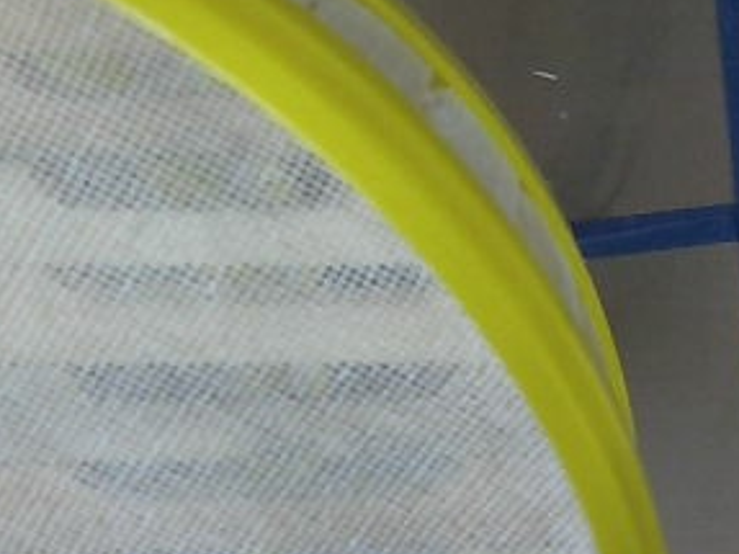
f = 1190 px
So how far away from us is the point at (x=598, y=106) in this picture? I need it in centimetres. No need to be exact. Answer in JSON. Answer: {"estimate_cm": 28}
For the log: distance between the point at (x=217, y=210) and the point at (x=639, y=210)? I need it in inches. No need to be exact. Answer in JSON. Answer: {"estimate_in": 6}
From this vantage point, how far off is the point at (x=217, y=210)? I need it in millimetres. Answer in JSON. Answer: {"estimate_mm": 153}
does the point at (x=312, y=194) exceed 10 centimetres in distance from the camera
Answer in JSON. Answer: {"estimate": true}
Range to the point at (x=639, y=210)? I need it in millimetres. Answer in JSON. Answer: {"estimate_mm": 288}
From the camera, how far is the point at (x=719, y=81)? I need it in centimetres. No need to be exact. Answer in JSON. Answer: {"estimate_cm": 28}
